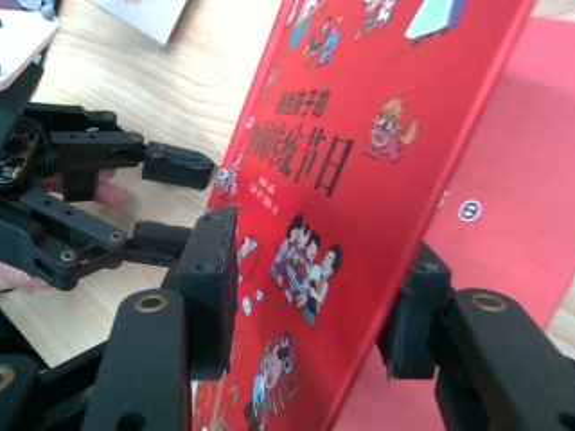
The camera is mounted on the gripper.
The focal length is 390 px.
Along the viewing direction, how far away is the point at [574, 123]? 17.0 cm
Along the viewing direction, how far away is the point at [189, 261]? 7.6 cm
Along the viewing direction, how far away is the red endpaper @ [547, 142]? 17.3 cm
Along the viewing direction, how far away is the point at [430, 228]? 19.3 cm
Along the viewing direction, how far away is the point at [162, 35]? 24.3 cm
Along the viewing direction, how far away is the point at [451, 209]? 18.9 cm
